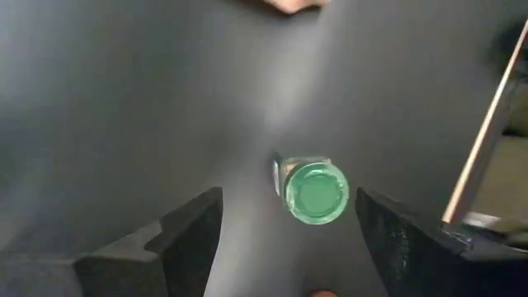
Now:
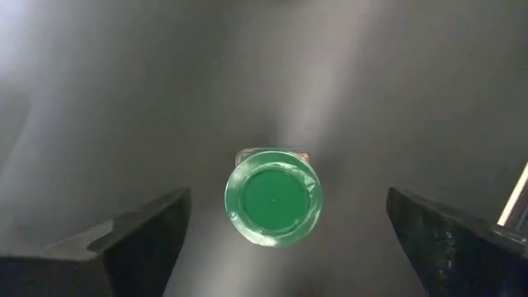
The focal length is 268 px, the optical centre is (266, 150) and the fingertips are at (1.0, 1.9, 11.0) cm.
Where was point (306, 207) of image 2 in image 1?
[337, 200]
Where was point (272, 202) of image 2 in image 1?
[317, 197]
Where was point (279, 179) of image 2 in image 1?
[321, 182]
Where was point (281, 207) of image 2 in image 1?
[323, 200]
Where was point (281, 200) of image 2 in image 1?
[323, 196]
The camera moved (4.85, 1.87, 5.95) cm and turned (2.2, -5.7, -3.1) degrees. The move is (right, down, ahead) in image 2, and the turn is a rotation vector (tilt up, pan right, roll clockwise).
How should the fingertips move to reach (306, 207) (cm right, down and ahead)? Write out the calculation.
Same point in image 1: (337, 200)
Lens distortion: small
With the camera's turn undone = (337, 200) rotated by (-2.2, 5.7, 3.1) degrees = (364, 217)
Disparity in x = 364 − 306 = 58 px
Pixels from centre = 364 − 266 = 98 px
Depth = (focal length × move right − pixels from centre × move ahead) ÷ disparity = (268 × 4.85 − 98 × 5.95) ÷ 58 = (1299.8 − 583.1) ÷ 58 = 716.7 ÷ 58 = 12.4 cm
Right of the camera = (x − centre x) × depth ÷ focal length = (306 − 266) × 12.4 ÷ 268 = 1.9 cm
Down from the camera = (y − centre y) × depth ÷ focal length = (207 − 150) × 12.4 ÷ 268 = 2.6 cm
Offset = (right, down, depth) − fingertips = (1.9, 2.6, 12.4) − (1.0, 1.9, 11.0) = (0.9, 0.7, 1.4) cm
Would closing now pinch that exact spot? maybe
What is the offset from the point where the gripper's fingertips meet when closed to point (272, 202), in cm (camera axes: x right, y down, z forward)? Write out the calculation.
Same point in image 1: (317, 197)
Lens distortion: small
With the camera's turn undone = (317, 197) rotated by (-2.2, 5.7, 3.1) degrees = (343, 212)
Disparity in x = 343 − 272 = 71 px
Pixels from centre = 343 − 266 = 77 px
Depth = (focal length × move right − pixels from centre × move ahead) ÷ disparity = (268 × 4.85 − 77 × 5.95) ÷ 71 = (1299.8 − 458.15) ÷ 71 = 841.65 ÷ 71 = 11.9 cm
Right of the camera = (x − centre x) × depth ÷ focal length = (272 − 266) × 11.9 ÷ 268 = 0.3 cm
Down from the camera = (y − centre y) × depth ÷ focal length = (202 − 150) × 11.9 ÷ 268 = 2.3 cm
Offset = (right, down, depth) − fingertips = (0.3, 2.3, 11.9) − (1.0, 1.9, 11.0) = (-0.7, 0.4, 0.9) cm
Would closing now pinch that exact spot? maybe
